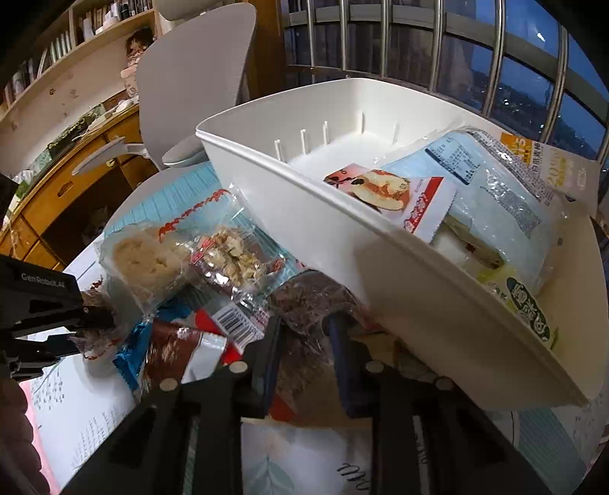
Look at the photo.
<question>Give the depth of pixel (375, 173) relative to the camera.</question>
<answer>Estimated at 14.5 cm.</answer>
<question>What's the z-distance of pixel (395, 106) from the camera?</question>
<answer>Looks like 24.1 cm.</answer>
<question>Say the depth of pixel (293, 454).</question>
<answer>Roughly 10.2 cm.</answer>
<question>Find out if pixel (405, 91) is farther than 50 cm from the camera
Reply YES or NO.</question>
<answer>NO</answer>
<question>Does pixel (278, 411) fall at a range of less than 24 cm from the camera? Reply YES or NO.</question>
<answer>YES</answer>
